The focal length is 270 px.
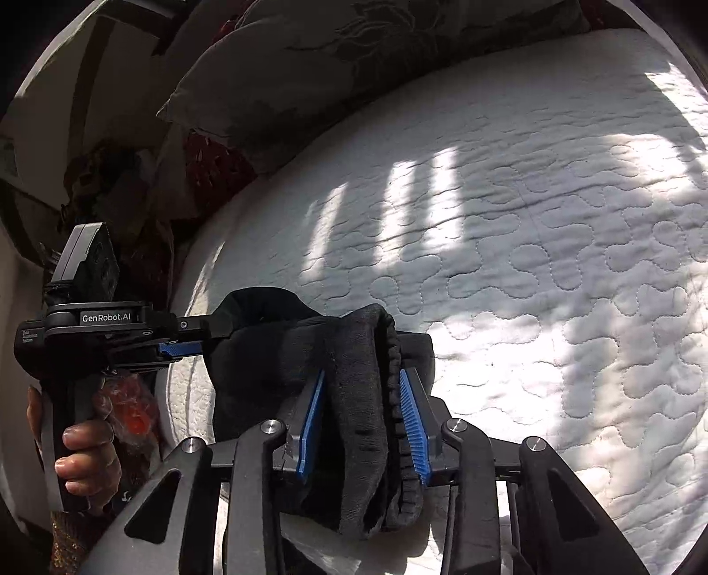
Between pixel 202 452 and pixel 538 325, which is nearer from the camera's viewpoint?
pixel 202 452

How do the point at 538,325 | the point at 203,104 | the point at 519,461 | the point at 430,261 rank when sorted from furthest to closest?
the point at 203,104 > the point at 430,261 > the point at 538,325 > the point at 519,461

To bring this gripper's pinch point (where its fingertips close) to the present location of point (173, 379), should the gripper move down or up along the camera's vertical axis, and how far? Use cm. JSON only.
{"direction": "down", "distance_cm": 10.2}

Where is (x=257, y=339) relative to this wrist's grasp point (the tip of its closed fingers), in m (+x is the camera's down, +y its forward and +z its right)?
(-0.015, 0.030, -0.065)

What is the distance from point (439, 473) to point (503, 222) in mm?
142

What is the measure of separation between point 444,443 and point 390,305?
11.5cm

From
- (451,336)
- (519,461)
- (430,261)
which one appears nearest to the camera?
(519,461)

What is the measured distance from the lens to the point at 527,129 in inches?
5.68

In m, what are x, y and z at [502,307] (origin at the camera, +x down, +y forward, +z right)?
(0.002, 0.132, 0.075)

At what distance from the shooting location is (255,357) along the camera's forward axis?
158 mm

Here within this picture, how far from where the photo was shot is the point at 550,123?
0.133 meters

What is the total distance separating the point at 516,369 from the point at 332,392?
91mm

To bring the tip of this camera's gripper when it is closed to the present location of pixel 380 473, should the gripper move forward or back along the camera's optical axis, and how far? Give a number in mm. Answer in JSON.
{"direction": "back", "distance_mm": 32}

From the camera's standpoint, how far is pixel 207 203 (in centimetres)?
63.9

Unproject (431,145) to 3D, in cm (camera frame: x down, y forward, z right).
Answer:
(-13.5, 19.8, 6.0)

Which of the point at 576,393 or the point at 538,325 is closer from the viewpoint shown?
the point at 576,393

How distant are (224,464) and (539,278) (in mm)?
160

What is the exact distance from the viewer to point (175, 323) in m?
0.156

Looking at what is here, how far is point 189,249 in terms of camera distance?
0.704 m

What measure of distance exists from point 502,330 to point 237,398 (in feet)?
0.567

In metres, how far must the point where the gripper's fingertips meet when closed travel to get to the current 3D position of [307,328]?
0.039

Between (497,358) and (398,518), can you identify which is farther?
(497,358)

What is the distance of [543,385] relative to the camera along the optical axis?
10.8 centimetres

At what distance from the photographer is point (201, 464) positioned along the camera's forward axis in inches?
2.27

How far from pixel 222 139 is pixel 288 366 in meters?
0.453

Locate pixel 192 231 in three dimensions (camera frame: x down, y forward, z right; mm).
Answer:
(-230, 717, -529)

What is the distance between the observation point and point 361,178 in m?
0.236
